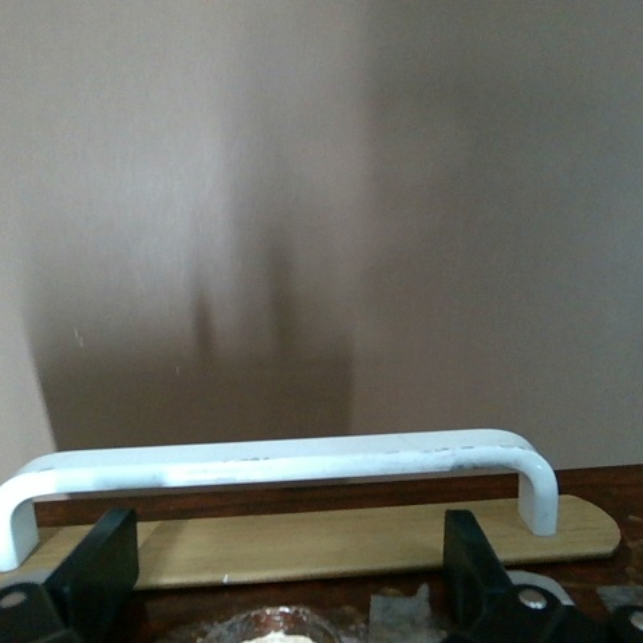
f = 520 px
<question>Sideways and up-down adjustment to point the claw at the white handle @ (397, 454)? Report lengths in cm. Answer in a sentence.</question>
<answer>For the TCP to aim directly at the white handle @ (397, 454), the required in-plane correction is 3.2 centimeters to the right and 2.6 centimeters up.</answer>
